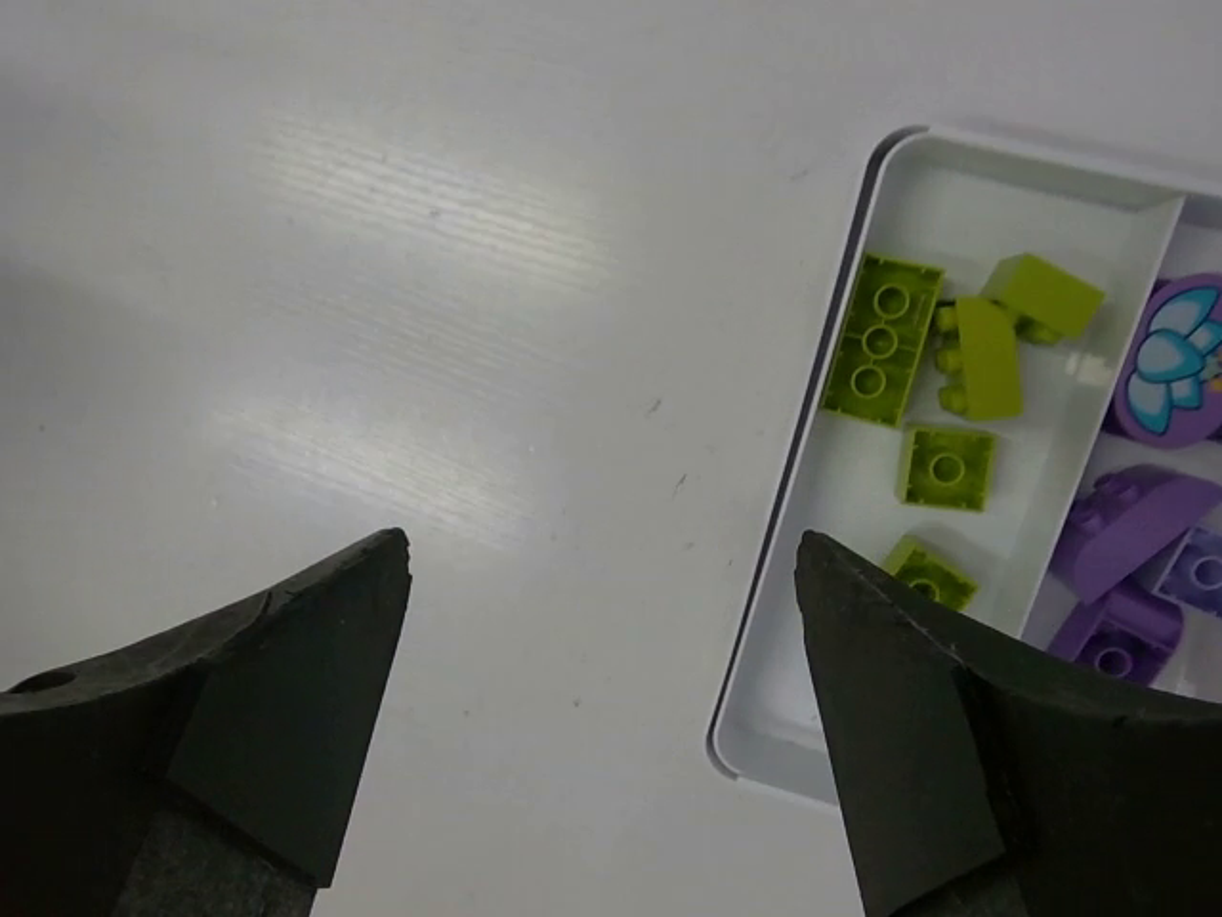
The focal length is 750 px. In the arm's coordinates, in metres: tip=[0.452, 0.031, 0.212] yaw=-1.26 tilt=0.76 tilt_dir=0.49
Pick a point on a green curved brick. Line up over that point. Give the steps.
Green curved brick: at (913, 562)
Going straight down, the gripper lands at: (690, 439)
Offset right in the image ~ 0.094 m
Offset up in the image ~ -0.047 m
Image right, in the arm's axes = (cos(yaw), sin(yaw)) = (cos(-1.26), sin(-1.26)) = (0.306, -0.952)
Image up, in the arm's axes = (-sin(yaw), cos(yaw)) = (0.952, 0.306)
Move = offset right * image right + offset up * image up = 0.094 * (0.306, -0.952) + (-0.047) * (0.952, 0.306) = (-0.016, -0.104) m
Goal = tip + move = (0.452, 0.031) + (-0.016, -0.104) = (0.436, -0.073) m
Distance to move = sqrt((-0.016)**2 + (-0.104)**2) = 0.105 m
Lined up before the move (within 0.02 m)? 0.105 >= 0.02, so no
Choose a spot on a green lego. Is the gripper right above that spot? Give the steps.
Green lego: at (881, 344)
Going straight down, the gripper lands at: (690, 439)
Offset right in the image ~ 0.078 m
Offset up in the image ~ 0.042 m
Image right, in the arm's axes = (cos(yaw), sin(yaw)) = (cos(-1.26), sin(-1.26)) = (0.306, -0.952)
Image up, in the arm's axes = (-sin(yaw), cos(yaw)) = (0.952, 0.306)
Move = offset right * image right + offset up * image up = 0.078 * (0.306, -0.952) + 0.042 * (0.952, 0.306) = (0.064, -0.061) m
Goal = tip + move = (0.452, 0.031) + (0.064, -0.061) = (0.516, -0.030) m
Distance to move = sqrt(0.064**2 + (-0.061)**2) = 0.088 m
Lined up (within 0.02 m)? 0.088 >= 0.02, so no
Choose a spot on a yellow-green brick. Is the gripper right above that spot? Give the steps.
Yellow-green brick: at (978, 352)
Going straight down, the gripper lands at: (690, 439)
Offset right in the image ~ 0.110 m
Offset up in the image ~ 0.039 m
Image right, in the arm's axes = (cos(yaw), sin(yaw)) = (cos(-1.26), sin(-1.26)) = (0.306, -0.952)
Image up, in the arm's axes = (-sin(yaw), cos(yaw)) = (0.952, 0.306)
Move = offset right * image right + offset up * image up = 0.110 * (0.306, -0.952) + 0.039 * (0.952, 0.306) = (0.071, -0.093) m
Goal = tip + move = (0.452, 0.031) + (0.071, -0.093) = (0.523, -0.062) m
Distance to move = sqrt(0.071**2 + (-0.093)**2) = 0.117 m
Lined up (within 0.02 m)? 0.117 >= 0.02, so no
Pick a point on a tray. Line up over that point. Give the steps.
Tray: at (957, 201)
Going straight down, the gripper lands at: (690, 439)
Offset right in the image ~ 0.107 m
Offset up in the image ~ 0.099 m
Image right, in the arm's axes = (cos(yaw), sin(yaw)) = (cos(-1.26), sin(-1.26)) = (0.306, -0.952)
Image up, in the arm's axes = (-sin(yaw), cos(yaw)) = (0.952, 0.306)
Move = offset right * image right + offset up * image up = 0.107 * (0.306, -0.952) + 0.099 * (0.952, 0.306) = (0.127, -0.072) m
Goal = tip + move = (0.452, 0.031) + (0.127, -0.072) = (0.579, -0.041) m
Distance to move = sqrt(0.127**2 + (-0.072)**2) = 0.146 m
Lined up before the move (within 0.02 m)? 0.146 >= 0.02, so no
